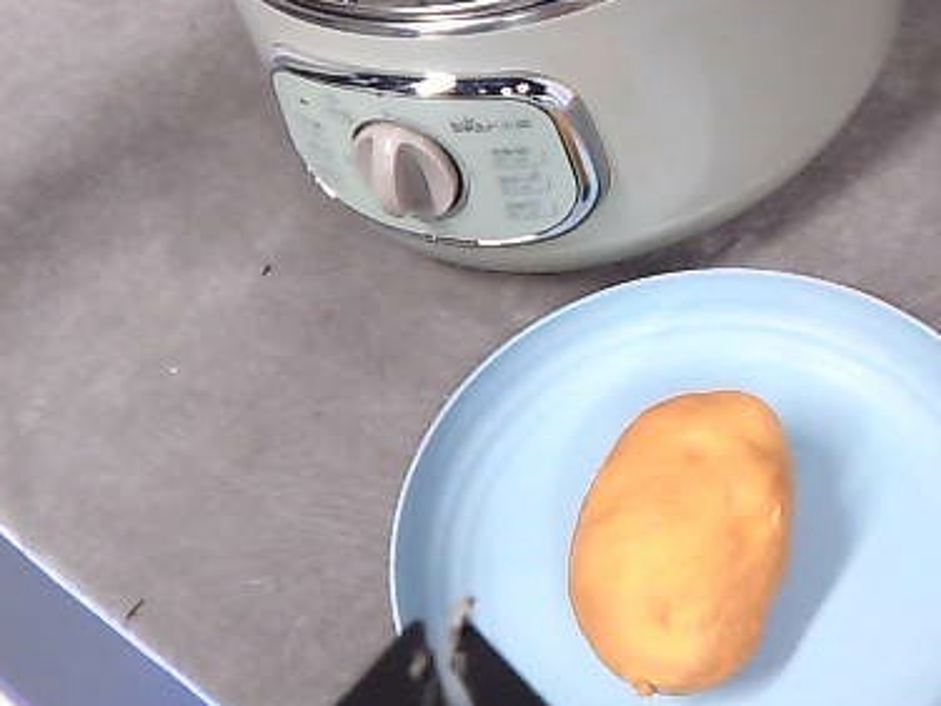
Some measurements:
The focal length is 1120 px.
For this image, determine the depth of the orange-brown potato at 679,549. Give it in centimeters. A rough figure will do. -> It's 31 cm away.
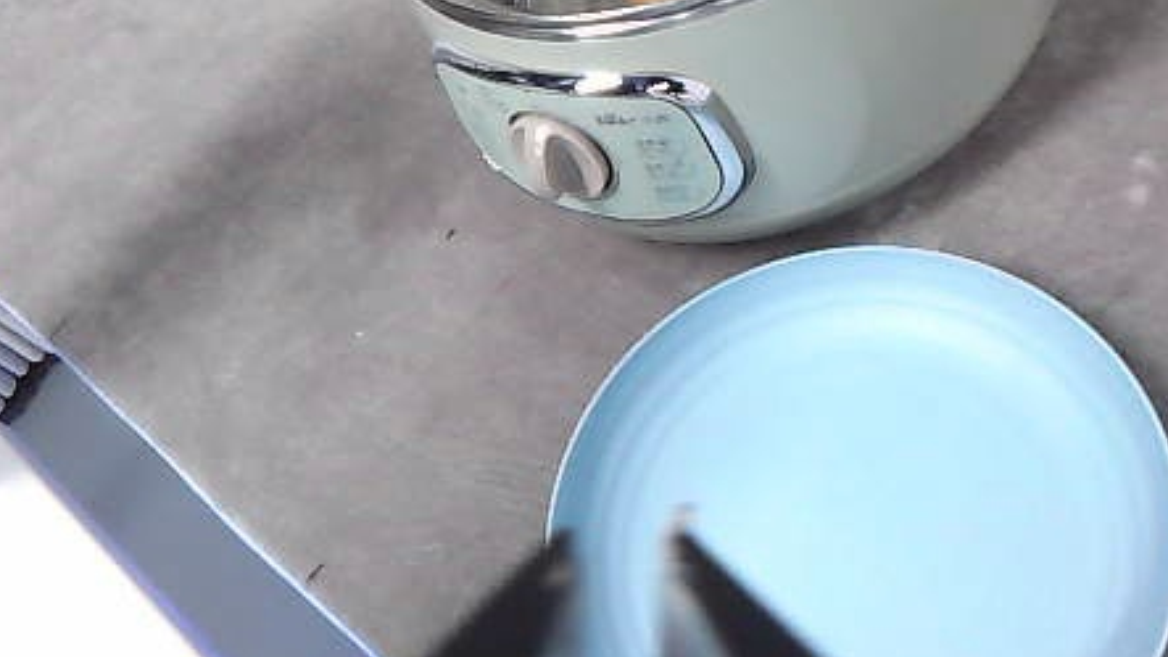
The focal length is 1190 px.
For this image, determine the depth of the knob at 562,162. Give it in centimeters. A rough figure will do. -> It's 41 cm away.
